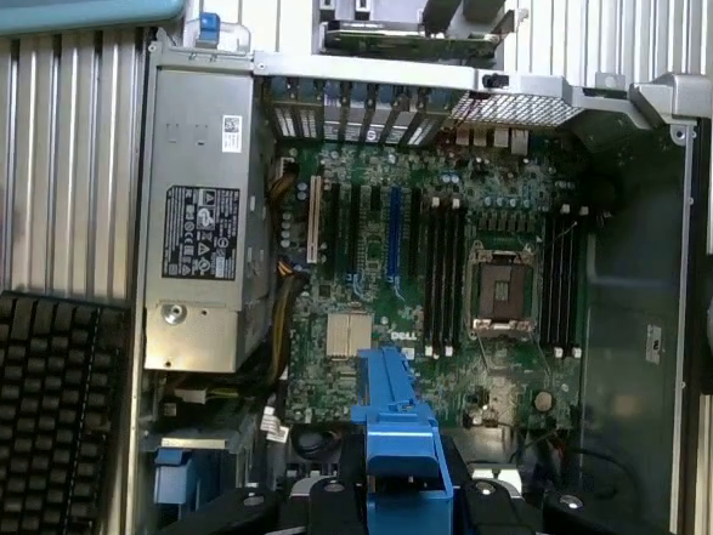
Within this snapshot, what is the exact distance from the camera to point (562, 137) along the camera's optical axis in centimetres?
47.2

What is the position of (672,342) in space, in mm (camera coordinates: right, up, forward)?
(248, -59, 371)

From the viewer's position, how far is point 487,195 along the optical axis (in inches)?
19.50

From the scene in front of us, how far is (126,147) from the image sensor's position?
492mm

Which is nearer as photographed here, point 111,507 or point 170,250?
point 170,250

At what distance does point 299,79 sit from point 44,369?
1.210 feet

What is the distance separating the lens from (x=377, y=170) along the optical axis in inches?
19.24

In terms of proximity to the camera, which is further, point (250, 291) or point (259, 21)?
point (259, 21)

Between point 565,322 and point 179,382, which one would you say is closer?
point 179,382

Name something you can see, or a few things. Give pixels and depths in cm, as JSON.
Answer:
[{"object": "disk", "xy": [397, 436], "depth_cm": 11.3}, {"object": "black keyboard", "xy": [39, 417], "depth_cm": 46.1}, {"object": "green motherboard", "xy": [434, 284], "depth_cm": 49.1}]

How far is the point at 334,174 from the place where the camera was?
19.11 inches

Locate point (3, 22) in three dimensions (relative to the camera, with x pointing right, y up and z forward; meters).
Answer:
(-0.339, 0.236, 0.456)

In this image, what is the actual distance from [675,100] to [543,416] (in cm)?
32.3

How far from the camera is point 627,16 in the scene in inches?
20.65

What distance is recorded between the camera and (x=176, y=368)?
1.092 feet

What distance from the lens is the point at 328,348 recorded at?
47.4cm

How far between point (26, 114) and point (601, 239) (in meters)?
0.605

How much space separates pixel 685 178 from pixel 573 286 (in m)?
0.172
